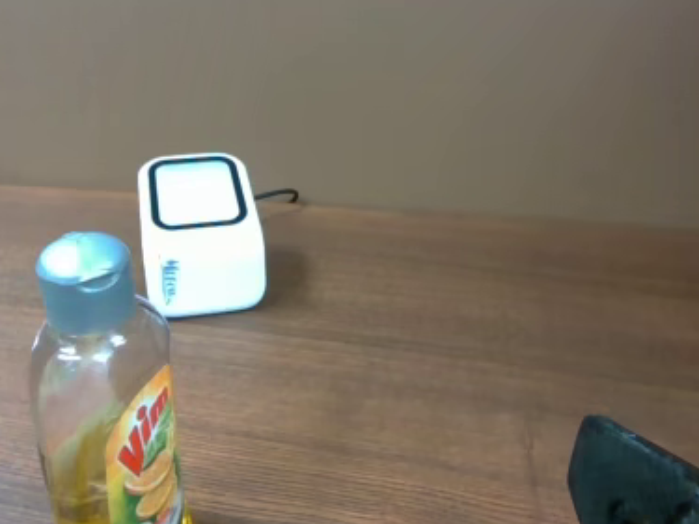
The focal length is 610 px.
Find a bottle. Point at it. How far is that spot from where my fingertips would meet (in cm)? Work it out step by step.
Where the fingertips would meet: pixel (277, 444), depth ≈ 9.5 cm
Bottle: pixel (101, 381), depth ≈ 20.8 cm
Ahead = object depth - fingertip depth = 20.8 - 9.5 = 11.3 cm
Right of the fingertips ≈ -6.1 cm
Down from the fingertips ≈ 2.0 cm
Distance = sqrt(ahead^2 + right^2 + down^2) = sqrt(11.3^2 + (-6.1)^2 + 2.0^2) = 13.0 cm
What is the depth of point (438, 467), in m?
0.325
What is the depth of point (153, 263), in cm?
43.6
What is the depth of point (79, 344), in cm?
20.6
